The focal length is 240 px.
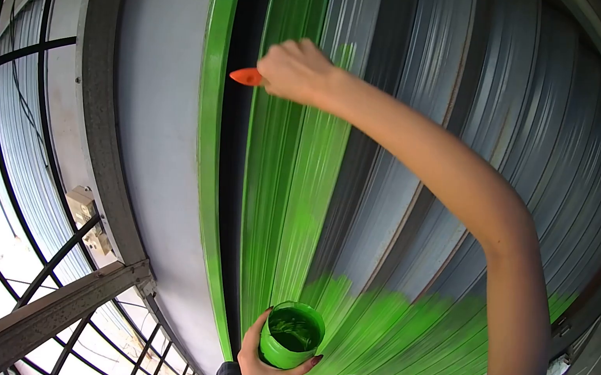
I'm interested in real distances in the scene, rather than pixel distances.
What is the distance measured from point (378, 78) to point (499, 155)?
289 millimetres

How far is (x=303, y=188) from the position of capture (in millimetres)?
492

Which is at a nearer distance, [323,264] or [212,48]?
[212,48]

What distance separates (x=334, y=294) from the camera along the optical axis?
649mm

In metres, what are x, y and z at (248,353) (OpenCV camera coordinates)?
(-0.068, 0.215, 0.252)

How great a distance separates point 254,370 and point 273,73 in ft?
1.202

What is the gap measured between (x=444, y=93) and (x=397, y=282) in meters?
0.503

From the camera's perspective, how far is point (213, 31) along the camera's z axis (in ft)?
0.916

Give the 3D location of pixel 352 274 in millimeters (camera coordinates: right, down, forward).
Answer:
(133, 220, 576)

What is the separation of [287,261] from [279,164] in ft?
0.886

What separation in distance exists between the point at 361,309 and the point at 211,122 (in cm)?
67.1

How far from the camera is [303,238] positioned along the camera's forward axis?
533 millimetres

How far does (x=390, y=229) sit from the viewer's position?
468 millimetres

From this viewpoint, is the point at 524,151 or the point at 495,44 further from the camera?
the point at 524,151

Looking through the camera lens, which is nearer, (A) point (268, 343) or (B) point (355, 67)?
(A) point (268, 343)

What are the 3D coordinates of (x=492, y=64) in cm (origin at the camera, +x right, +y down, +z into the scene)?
(37.3, -24.2, 30.9)

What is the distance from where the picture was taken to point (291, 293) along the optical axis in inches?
24.63

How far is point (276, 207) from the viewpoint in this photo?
0.538 m

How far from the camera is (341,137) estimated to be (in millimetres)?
393

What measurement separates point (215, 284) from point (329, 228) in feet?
1.104

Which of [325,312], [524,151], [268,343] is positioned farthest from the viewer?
[325,312]

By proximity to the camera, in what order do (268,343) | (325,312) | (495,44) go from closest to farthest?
1. (268,343)
2. (495,44)
3. (325,312)

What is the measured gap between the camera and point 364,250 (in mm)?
536
